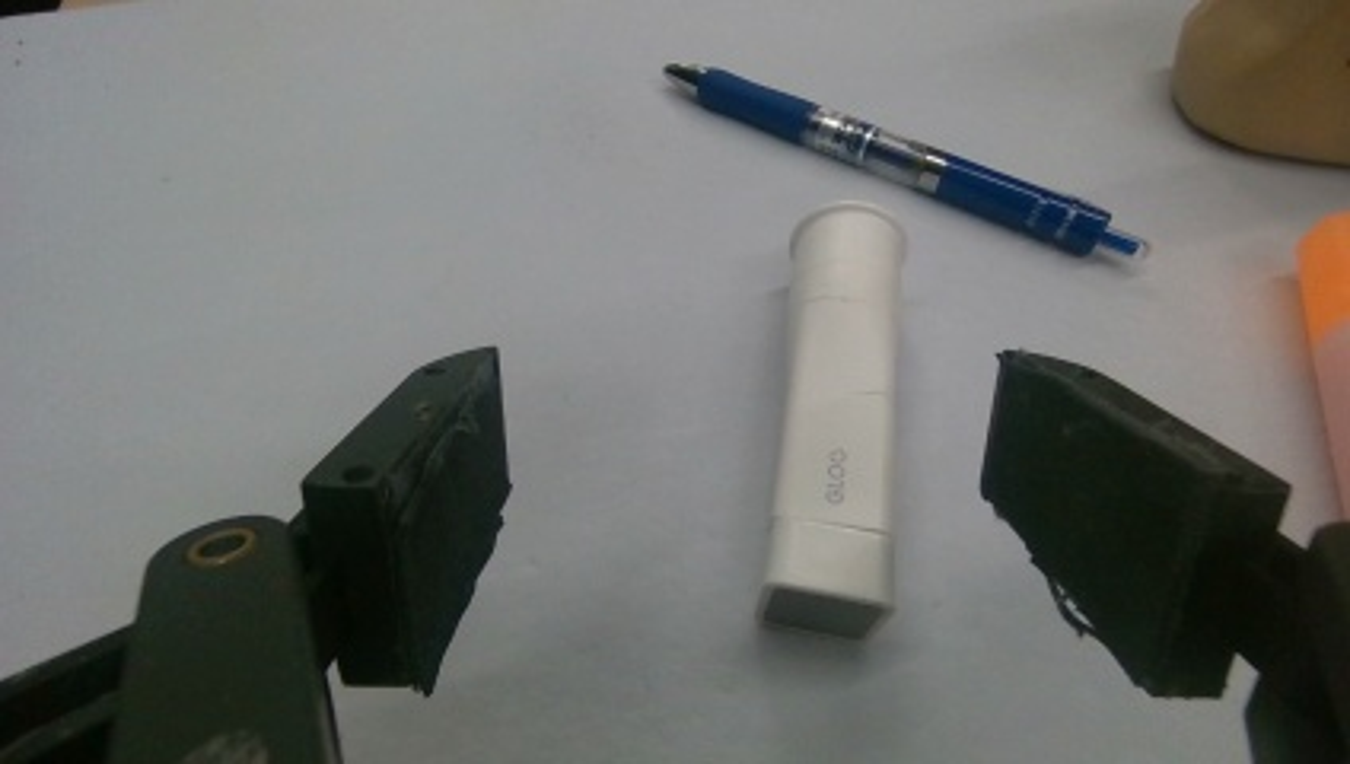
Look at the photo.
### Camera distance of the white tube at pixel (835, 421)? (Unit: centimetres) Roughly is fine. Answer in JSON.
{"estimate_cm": 12}

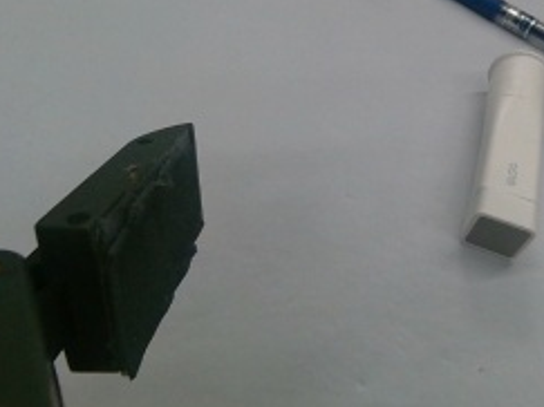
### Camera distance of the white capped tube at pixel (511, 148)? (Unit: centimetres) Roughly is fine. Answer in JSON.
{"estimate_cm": 17}

